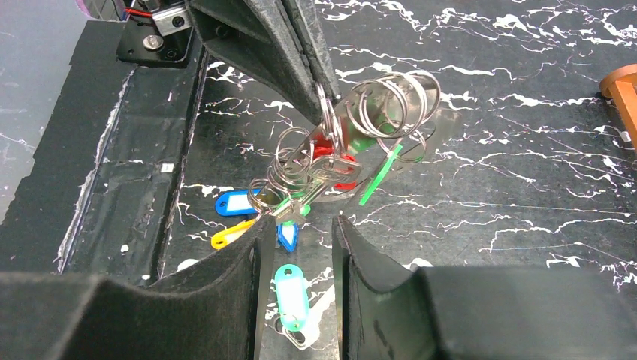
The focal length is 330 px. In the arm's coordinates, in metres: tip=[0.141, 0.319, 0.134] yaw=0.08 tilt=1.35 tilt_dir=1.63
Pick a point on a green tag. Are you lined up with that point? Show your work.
Green tag: pixel (288, 277)
Spot straight below the gripper: (294, 275)
Offset right in the picture ≈ -0.005 m
Offset up in the picture ≈ -0.002 m
Picture right, in the arm's axes = (cos(yaw), sin(yaw)) = (cos(0.08), sin(0.08)) = (0.997, 0.080)
Picture up, in the arm's axes = (-sin(yaw), cos(yaw)) = (-0.080, 0.997)
Move = offset right · picture right + offset up · picture up = -0.005 · (0.997, 0.080) + (-0.002) · (-0.080, 0.997) = (-0.005, -0.002) m
New position = tip + move = (0.141, 0.319) + (-0.005, -0.002) = (0.136, 0.317) m
Length of the move = √((-0.005)² + (-0.002)²) = 0.005 m
Lined up (within 0.02 m)? 0.005 < 0.02, so yes
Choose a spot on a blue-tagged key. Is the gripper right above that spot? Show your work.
Blue-tagged key: pixel (233, 204)
Spot straight below the gripper: (294, 275)
Offset right in the picture ≈ -0.053 m
Offset up in the picture ≈ 0.056 m
Picture right, in the arm's axes = (cos(yaw), sin(yaw)) = (cos(0.08), sin(0.08)) = (0.997, 0.080)
Picture up, in the arm's axes = (-sin(yaw), cos(yaw)) = (-0.080, 0.997)
Move = offset right · picture right + offset up · picture up = -0.053 · (0.997, 0.080) + 0.056 · (-0.080, 0.997) = (-0.057, 0.052) m
New position = tip + move = (0.141, 0.319) + (-0.057, 0.052) = (0.084, 0.371) m
Length of the move = √((-0.057)² + 0.052²) = 0.077 m
Lined up (within 0.02 m)? 0.077 ≥ 0.02, so no
